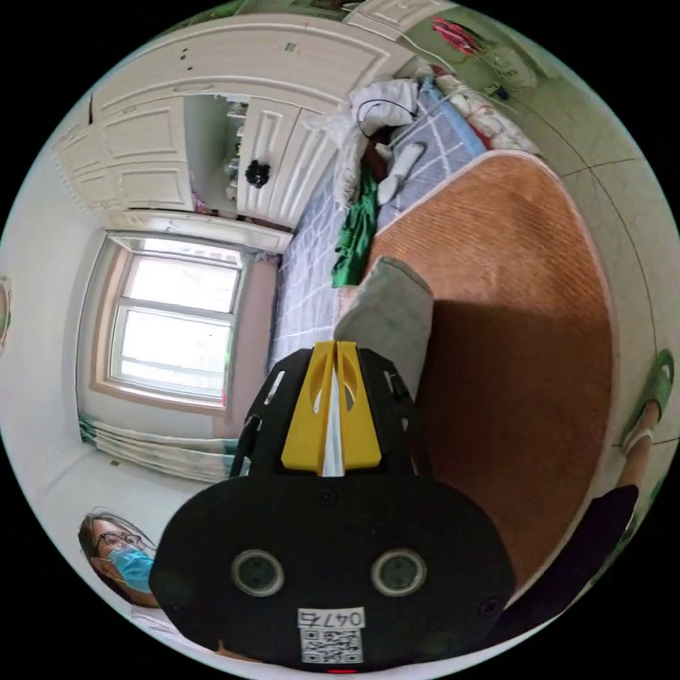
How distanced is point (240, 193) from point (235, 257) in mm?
1132

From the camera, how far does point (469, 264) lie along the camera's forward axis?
0.961 ft

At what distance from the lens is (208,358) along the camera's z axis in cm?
232.4

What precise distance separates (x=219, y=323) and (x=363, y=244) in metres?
2.486

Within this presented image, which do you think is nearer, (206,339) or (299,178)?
(299,178)

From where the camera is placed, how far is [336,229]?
36.69 inches

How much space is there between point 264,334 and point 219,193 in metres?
1.685

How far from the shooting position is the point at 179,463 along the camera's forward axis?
5.018 feet

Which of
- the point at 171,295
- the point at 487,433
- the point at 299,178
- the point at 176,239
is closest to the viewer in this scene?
the point at 487,433

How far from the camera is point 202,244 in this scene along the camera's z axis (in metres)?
1.682

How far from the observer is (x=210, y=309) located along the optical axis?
2.352 m

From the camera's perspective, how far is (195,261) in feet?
7.280

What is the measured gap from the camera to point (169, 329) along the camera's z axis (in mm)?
2108

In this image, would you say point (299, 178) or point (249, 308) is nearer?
point (299, 178)

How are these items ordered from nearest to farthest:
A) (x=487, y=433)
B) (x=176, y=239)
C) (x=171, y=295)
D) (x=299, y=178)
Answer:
(x=487, y=433) → (x=299, y=178) → (x=176, y=239) → (x=171, y=295)

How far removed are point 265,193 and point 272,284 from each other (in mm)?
1294

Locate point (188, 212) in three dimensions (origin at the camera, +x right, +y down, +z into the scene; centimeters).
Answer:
(-150.5, -129.6, 133.6)

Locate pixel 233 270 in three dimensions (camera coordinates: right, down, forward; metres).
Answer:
(-1.568, -1.069, 2.505)

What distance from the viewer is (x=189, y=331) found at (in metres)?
2.230

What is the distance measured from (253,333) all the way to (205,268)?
1.290 metres

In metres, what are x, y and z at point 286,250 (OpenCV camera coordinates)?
(-0.655, -1.115, 2.138)

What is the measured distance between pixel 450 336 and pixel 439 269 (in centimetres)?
14.1
